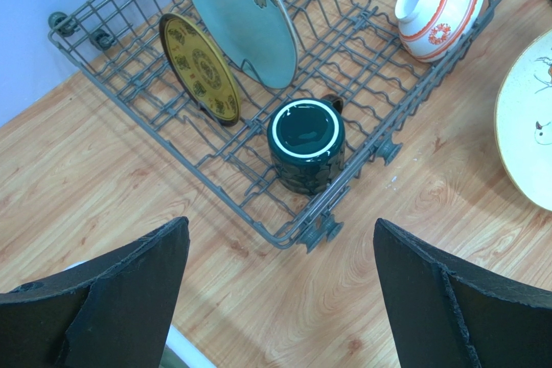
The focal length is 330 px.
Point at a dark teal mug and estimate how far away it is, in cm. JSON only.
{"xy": [306, 133], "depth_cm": 34.7}
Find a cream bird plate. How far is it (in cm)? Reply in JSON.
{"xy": [549, 115], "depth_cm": 33.4}
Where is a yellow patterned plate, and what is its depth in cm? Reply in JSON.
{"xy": [194, 58], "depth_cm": 42.7}
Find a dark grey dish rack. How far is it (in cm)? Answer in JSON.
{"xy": [104, 35], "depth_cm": 52.1}
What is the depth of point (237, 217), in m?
0.42
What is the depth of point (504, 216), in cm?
38.0
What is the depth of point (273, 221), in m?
0.41
